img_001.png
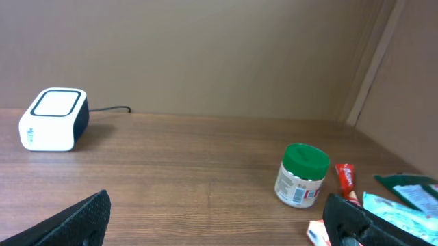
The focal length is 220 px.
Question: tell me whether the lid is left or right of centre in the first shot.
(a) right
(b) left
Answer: (a)

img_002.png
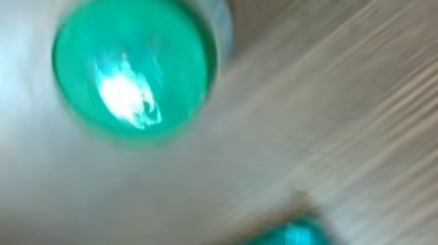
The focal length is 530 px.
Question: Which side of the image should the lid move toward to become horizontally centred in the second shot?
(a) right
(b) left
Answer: (a)

